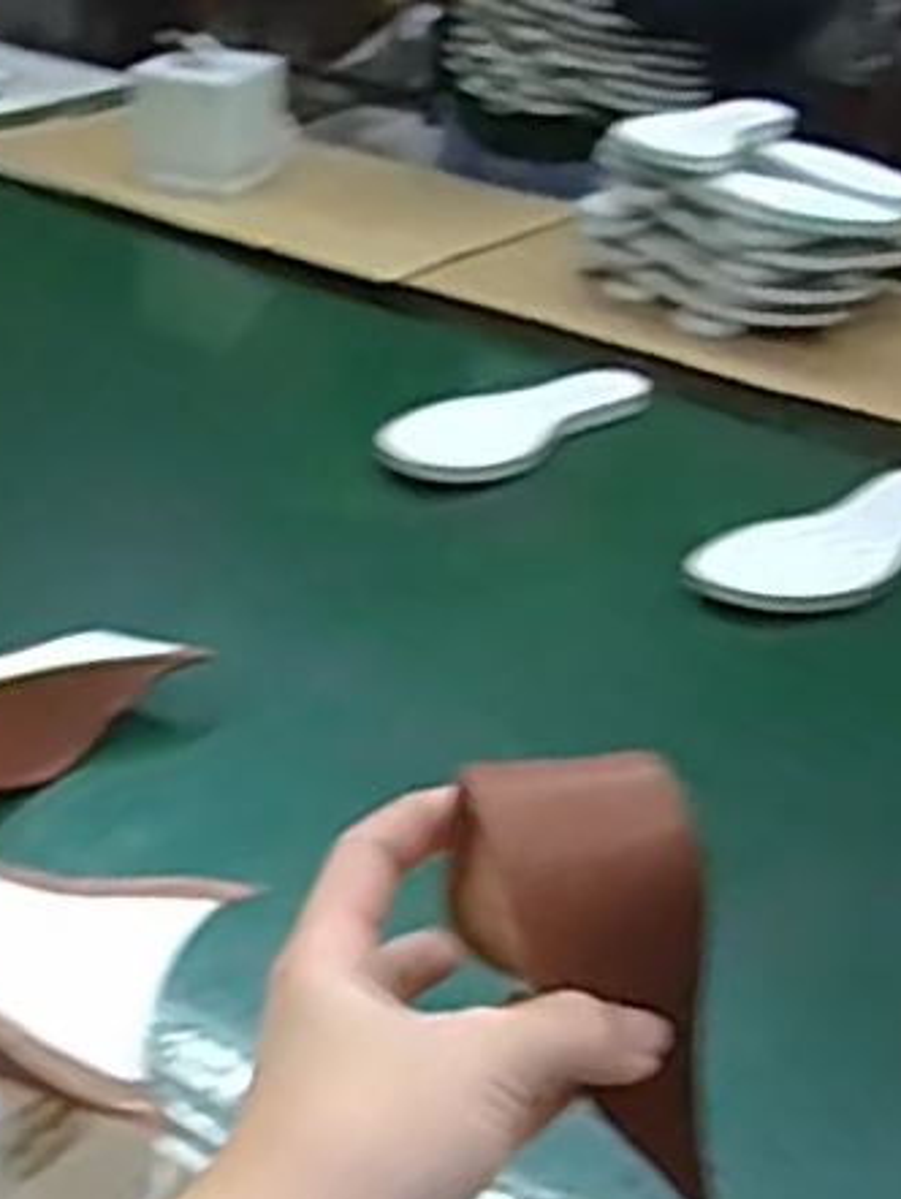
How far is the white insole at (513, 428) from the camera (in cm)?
111.5
